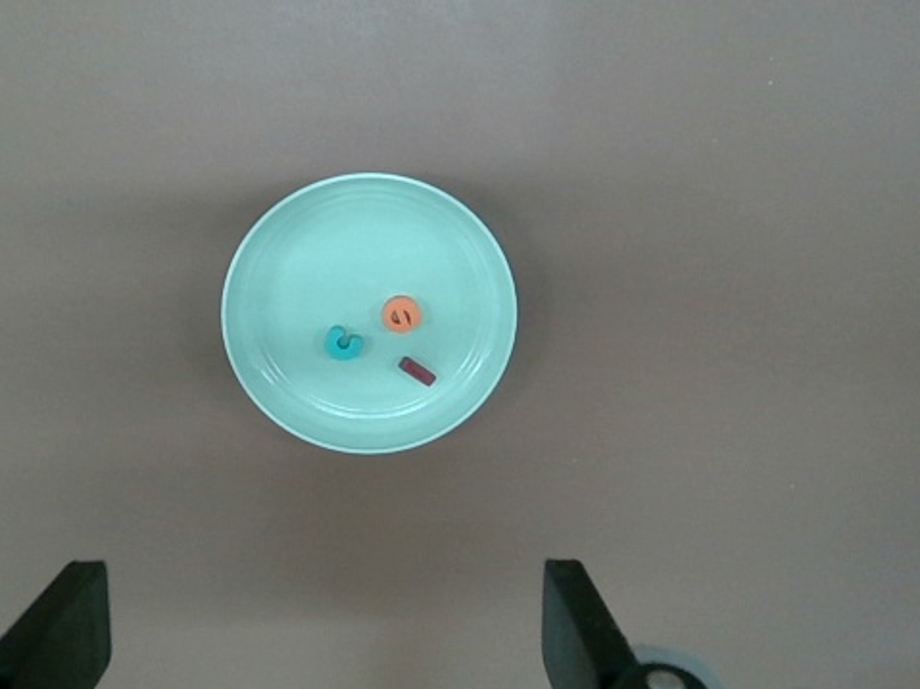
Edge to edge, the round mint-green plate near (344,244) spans 8 inches.
